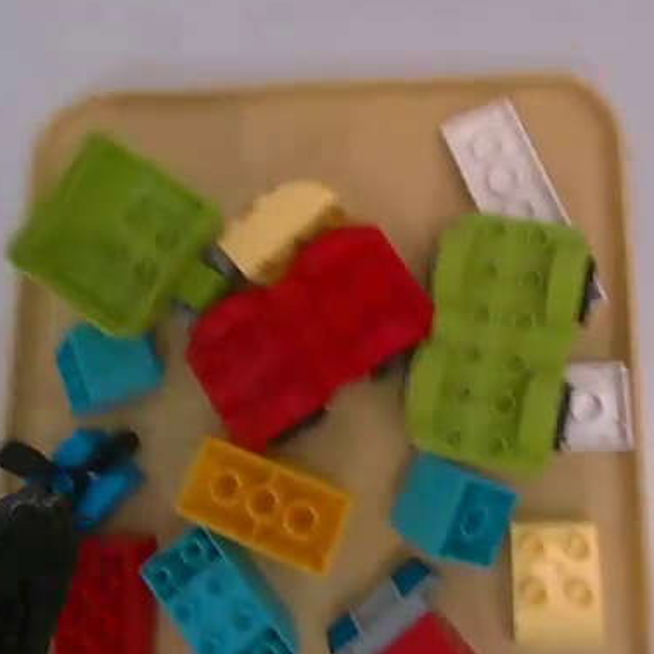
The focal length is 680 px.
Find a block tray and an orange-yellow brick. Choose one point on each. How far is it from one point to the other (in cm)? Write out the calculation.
Block tray: at (632, 429), depth ~ 26.6 cm
Orange-yellow brick: at (265, 506), depth ~ 26.3 cm
Gap in the image plane ~ 14.7 cm
Depth gap = 26.6 - 26.3 = 0.3 cm
Total distance = sqrt(gap in the image plane**2 + depth gap**2) = sqrt(14.7**2 + 0.3**2) = 14.7 cm
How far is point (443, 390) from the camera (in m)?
0.255
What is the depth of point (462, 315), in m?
0.261
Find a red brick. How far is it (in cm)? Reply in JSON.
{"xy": [104, 606], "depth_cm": 26.4}
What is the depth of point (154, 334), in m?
0.303
